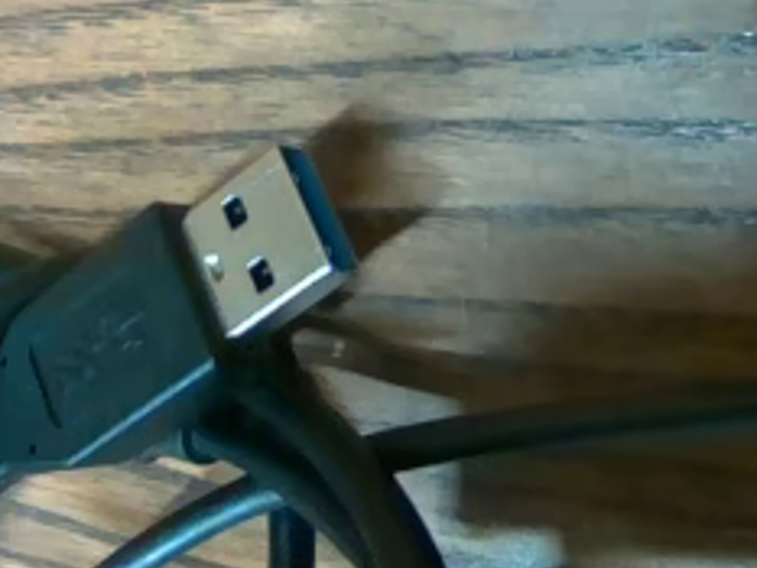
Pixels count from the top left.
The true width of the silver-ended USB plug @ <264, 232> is 0.012 metres.
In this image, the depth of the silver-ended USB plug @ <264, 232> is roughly 0.086 metres.
